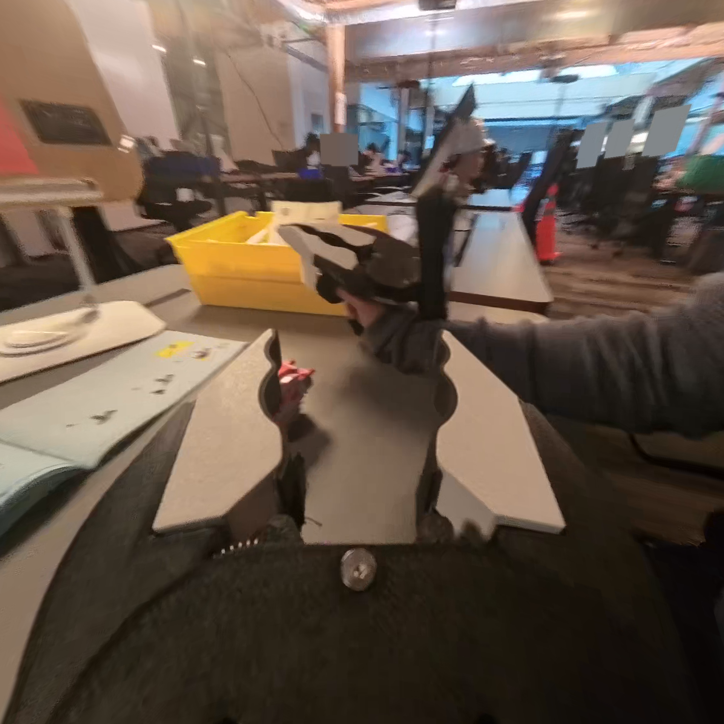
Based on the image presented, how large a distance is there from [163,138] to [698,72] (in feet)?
26.094

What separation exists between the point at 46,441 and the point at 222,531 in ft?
0.916

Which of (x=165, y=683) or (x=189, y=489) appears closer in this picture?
(x=165, y=683)

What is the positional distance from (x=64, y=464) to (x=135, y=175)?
37.3cm

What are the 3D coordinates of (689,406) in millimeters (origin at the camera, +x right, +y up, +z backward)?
(250, -34, -232)

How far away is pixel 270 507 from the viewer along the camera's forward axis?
69 mm

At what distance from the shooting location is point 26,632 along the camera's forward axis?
0.468ft

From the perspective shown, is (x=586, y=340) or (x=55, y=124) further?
(x=55, y=124)

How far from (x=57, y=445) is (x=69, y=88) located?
1.310 feet

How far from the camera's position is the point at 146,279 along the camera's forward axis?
584mm

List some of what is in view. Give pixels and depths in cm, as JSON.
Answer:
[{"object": "yellow bin", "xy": [235, 266], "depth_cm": 42.7}, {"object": "grey sleeve", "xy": [587, 368], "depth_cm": 25.3}, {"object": "orange cone", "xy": [546, 231], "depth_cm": 309.6}, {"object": "grey worktop", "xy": [243, 321], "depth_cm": 43.5}, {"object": "wooden-board stand", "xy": [70, 325], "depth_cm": 39.3}, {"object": "open pale booklet", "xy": [117, 391], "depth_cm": 29.2}]

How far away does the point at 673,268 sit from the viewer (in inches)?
121.21

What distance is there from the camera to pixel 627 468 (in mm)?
1043

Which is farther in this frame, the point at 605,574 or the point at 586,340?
the point at 586,340

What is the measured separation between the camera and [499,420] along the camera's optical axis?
84mm

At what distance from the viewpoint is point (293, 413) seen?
0.260 m

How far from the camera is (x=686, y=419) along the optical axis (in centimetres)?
23.7

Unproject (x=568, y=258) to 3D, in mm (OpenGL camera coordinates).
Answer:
(2304, 1153, -3384)
